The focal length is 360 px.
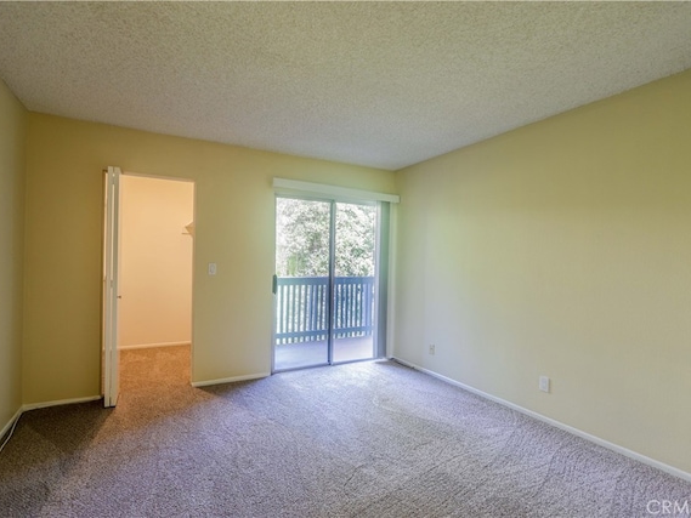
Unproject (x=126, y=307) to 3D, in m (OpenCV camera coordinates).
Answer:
(-2.88, 0.64, 4.78)

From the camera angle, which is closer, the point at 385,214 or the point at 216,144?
the point at 216,144

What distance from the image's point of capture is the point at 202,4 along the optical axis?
1.59 metres

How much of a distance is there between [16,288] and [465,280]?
368 cm

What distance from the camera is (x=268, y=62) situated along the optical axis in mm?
2056

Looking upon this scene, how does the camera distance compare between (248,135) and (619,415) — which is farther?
(248,135)

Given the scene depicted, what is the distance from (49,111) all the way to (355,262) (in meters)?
3.13

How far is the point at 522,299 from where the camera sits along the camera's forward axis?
9.69 feet

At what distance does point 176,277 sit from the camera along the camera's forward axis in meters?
5.04

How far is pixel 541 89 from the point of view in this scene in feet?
7.57

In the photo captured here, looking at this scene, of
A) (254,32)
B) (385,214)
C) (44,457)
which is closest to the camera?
(254,32)

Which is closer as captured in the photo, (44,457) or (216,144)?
(44,457)

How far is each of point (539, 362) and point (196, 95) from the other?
324 cm

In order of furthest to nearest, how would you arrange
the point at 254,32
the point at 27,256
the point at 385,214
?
the point at 385,214 > the point at 27,256 > the point at 254,32

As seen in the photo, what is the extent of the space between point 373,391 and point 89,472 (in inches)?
85.6

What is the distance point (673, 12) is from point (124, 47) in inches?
105

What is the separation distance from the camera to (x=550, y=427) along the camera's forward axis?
2688mm

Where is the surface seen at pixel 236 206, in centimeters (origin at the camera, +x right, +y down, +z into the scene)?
(-110, -53, 364)

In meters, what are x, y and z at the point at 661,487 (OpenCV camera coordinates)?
(1.77, 1.28, 1.98)

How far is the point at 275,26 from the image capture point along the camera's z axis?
1.73m

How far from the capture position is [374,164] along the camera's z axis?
4218mm

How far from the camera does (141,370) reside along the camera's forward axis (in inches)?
154

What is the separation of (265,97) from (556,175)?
2245 millimetres
